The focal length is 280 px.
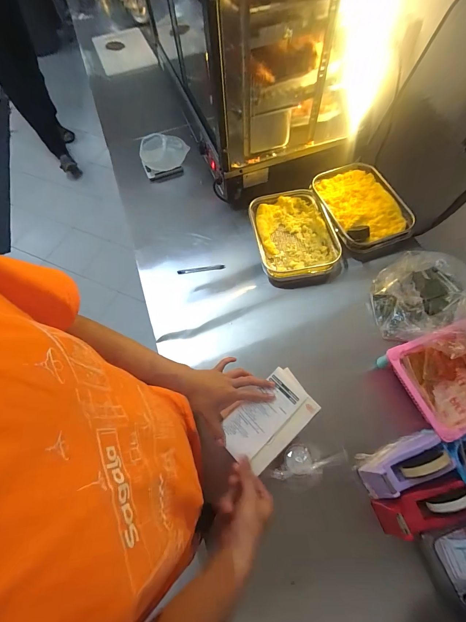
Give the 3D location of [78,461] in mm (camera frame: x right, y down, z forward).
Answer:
(-113, 109, 207)

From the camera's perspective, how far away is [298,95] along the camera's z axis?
737 millimetres

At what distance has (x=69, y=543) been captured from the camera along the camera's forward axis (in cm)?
17.1

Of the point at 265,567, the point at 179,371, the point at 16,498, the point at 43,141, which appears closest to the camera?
the point at 16,498

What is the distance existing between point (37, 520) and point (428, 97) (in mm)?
1172

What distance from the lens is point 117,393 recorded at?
0.30 meters

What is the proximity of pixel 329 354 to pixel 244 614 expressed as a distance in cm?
67.3

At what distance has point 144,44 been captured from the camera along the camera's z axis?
1312 mm

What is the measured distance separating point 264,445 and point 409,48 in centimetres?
126.1

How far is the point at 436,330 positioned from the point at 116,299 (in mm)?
1514

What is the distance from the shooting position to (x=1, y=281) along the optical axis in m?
0.29

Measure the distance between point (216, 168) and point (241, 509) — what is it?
87.9 centimetres

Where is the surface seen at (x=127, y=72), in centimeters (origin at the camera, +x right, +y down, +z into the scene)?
(-54.1, -121.9, 145.6)

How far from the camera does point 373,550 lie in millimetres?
646

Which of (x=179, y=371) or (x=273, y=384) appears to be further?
(x=273, y=384)

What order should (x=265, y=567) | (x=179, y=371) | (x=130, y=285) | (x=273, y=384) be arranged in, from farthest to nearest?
(x=130, y=285) → (x=265, y=567) → (x=273, y=384) → (x=179, y=371)

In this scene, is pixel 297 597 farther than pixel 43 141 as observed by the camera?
No

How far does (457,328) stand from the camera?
2.041ft

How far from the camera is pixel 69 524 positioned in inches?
6.94

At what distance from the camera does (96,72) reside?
1538mm

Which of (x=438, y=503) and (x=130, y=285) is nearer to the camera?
(x=438, y=503)

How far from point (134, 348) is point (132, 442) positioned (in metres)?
0.21

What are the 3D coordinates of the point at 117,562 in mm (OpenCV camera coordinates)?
(-77, 167, 189)
